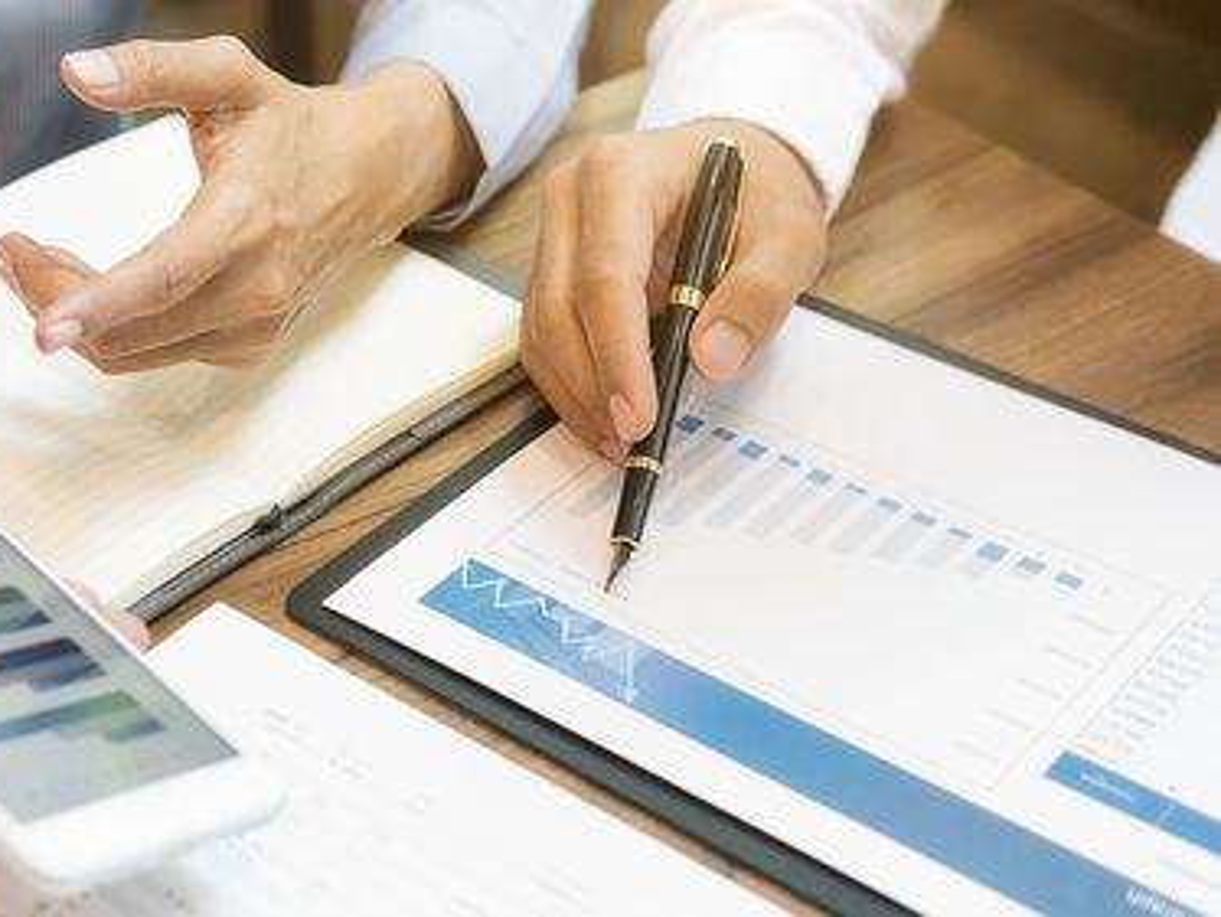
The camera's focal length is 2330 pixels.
the black and gold pen at (677, 327) z-depth (centimeters):
64
